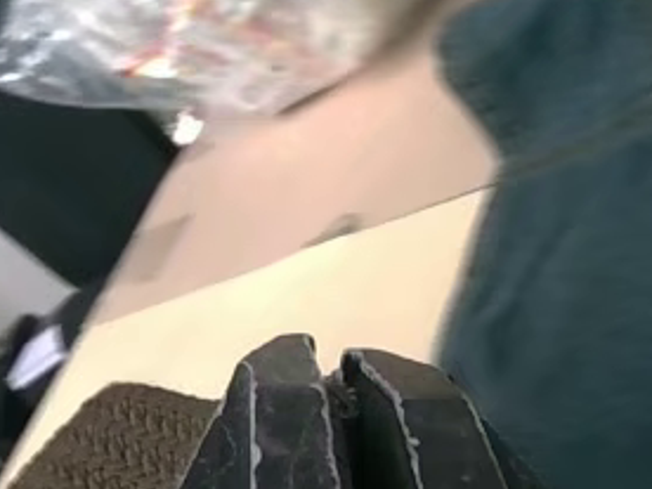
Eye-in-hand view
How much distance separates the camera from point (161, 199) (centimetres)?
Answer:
Roughly 74.3 cm.
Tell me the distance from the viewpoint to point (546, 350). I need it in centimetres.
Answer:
Approximately 26.2 cm.
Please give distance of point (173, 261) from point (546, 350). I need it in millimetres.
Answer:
Roughly 384 mm in a straight line.
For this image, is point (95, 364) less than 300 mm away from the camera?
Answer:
No
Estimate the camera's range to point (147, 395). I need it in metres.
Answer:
The camera is 0.171 m from point (147, 395).
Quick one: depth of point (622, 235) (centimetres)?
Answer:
It's about 26.7 cm away.
